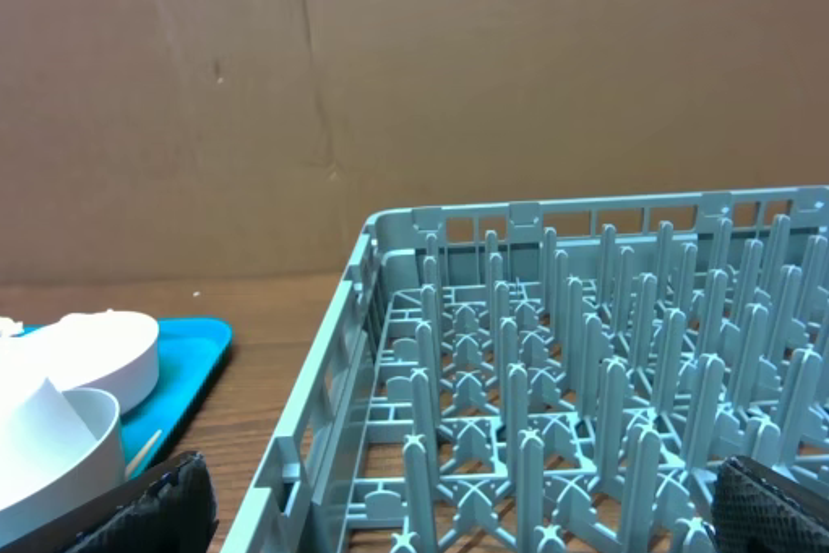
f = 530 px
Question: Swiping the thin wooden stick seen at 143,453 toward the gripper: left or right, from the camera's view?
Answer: right

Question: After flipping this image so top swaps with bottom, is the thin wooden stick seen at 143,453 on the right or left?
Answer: left

